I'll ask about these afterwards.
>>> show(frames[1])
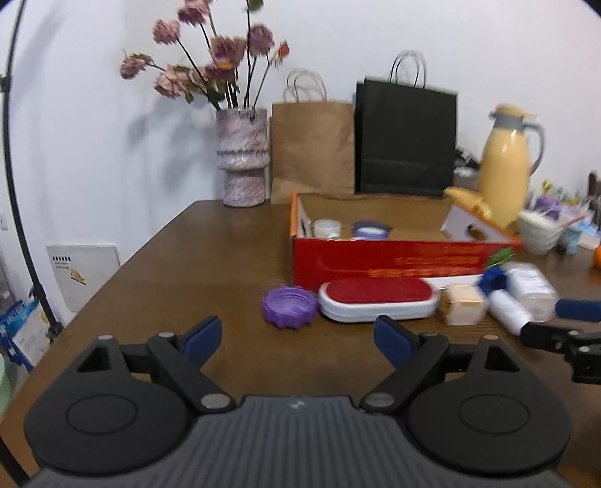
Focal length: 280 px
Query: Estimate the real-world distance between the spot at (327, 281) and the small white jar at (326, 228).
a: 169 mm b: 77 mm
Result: a
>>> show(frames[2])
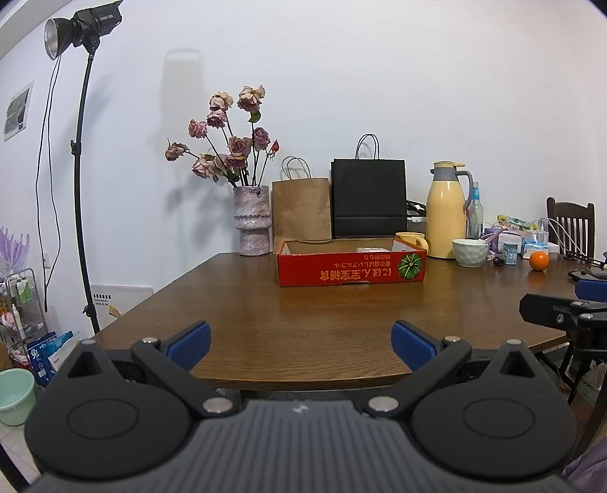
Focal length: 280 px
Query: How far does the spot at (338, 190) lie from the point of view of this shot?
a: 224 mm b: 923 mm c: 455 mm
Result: b
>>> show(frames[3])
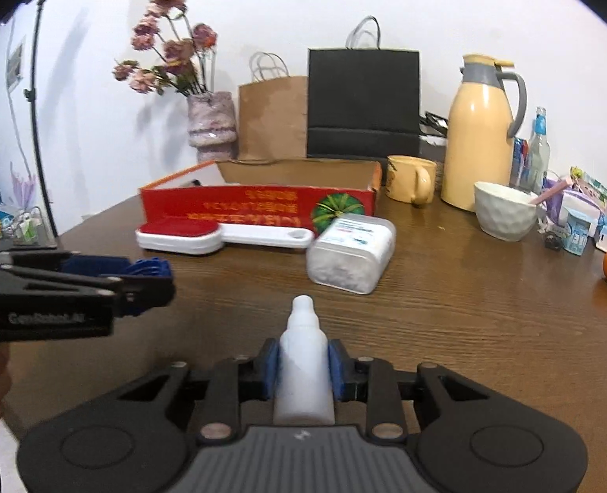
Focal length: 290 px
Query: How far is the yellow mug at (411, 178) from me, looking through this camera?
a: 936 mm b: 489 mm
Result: b
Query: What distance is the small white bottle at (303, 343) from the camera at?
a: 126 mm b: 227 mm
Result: a
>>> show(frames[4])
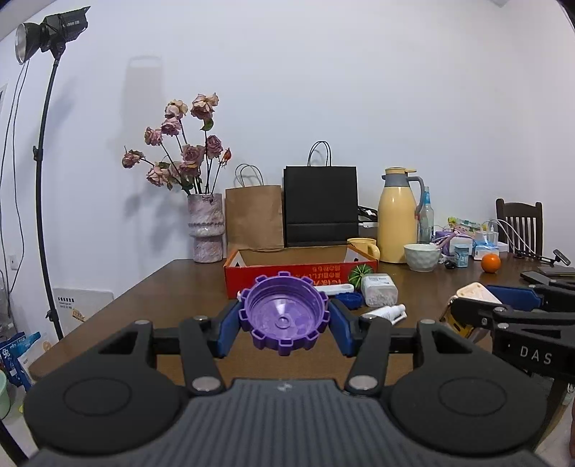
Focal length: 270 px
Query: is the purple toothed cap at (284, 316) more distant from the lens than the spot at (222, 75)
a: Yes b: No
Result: b
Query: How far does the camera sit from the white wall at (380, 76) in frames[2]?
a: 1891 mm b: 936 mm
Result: b
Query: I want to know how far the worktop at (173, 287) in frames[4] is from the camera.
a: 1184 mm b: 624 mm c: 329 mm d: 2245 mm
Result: b
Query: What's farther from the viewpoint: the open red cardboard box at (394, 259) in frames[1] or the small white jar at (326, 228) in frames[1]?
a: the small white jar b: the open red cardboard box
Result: a
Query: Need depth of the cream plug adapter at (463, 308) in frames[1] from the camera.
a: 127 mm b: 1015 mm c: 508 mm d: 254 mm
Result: d
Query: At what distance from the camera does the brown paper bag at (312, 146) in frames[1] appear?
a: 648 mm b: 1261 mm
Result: a
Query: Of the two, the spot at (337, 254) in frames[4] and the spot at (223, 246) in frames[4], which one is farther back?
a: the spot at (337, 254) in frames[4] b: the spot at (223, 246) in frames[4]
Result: b
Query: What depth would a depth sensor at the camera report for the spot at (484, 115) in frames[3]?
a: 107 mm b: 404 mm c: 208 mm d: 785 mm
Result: b
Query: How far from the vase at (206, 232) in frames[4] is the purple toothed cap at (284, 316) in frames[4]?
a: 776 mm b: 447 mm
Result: a
